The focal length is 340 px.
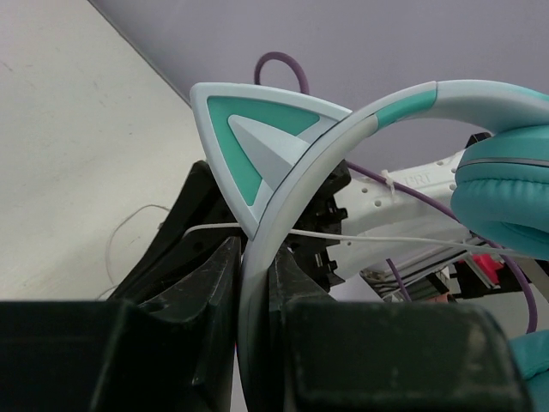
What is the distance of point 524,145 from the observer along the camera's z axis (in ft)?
0.380

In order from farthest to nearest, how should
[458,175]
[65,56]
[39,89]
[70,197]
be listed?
[65,56], [39,89], [70,197], [458,175]

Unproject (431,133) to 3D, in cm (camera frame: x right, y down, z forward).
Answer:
(33.1, -15.3, 67.7)

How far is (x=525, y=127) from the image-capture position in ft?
0.398

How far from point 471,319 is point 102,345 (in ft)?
0.123

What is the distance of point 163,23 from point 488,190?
788 millimetres

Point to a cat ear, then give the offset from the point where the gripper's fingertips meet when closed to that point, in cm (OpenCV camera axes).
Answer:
[257,142], offset (0.2, -3.8, -4.1)

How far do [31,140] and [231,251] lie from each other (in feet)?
1.548

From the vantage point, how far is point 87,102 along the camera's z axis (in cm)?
55.9

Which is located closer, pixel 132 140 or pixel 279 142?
pixel 279 142

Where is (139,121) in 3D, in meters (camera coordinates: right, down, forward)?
(-0.237, -0.162, 0.619)

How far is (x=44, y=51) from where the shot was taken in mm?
554

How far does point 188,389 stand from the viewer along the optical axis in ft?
0.211

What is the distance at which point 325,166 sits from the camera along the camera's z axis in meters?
0.109

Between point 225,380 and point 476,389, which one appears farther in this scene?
point 225,380

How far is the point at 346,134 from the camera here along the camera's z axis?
0.108m

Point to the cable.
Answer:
[386,239]

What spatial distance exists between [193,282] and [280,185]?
0.041 meters

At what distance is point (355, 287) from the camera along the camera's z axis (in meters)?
0.801
